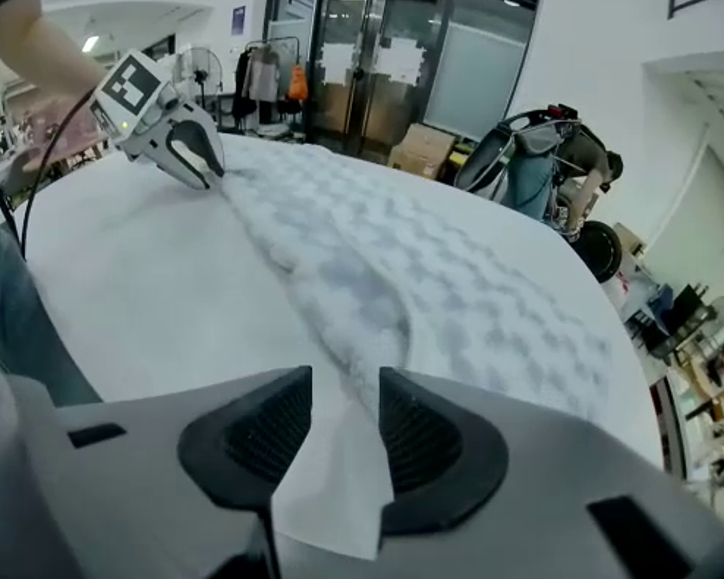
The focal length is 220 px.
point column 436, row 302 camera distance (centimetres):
19.5
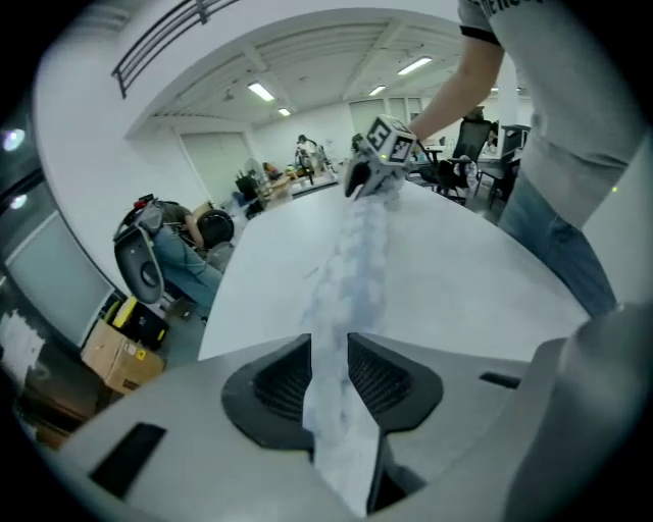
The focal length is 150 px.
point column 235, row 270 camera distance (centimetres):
32.9
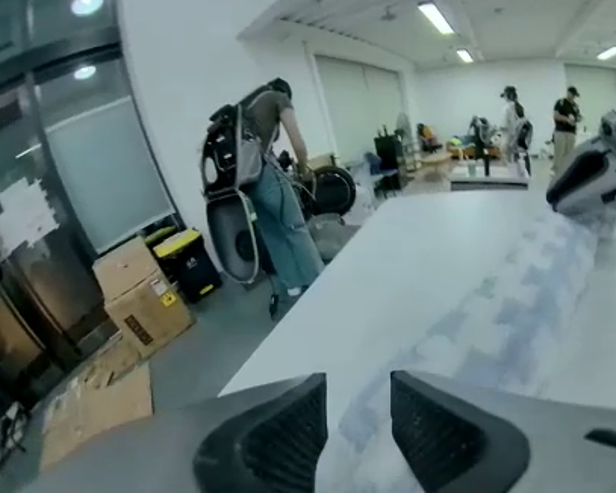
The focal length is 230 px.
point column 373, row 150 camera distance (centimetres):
437.4
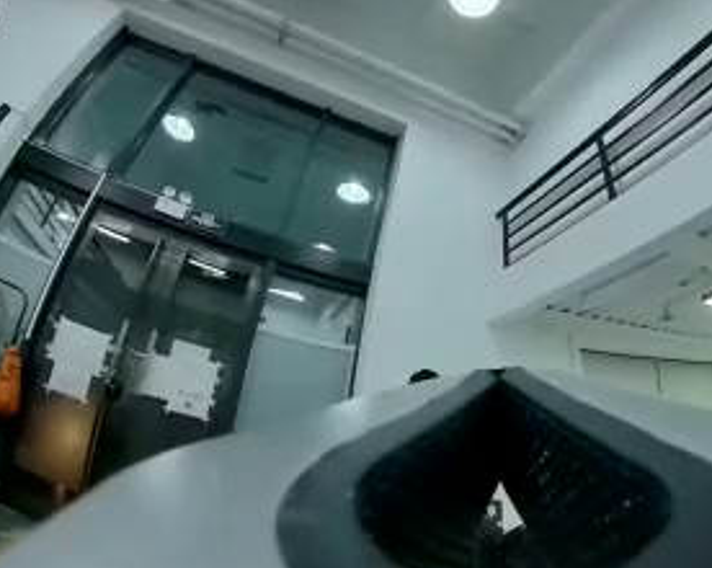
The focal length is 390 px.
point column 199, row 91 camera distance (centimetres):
426.4
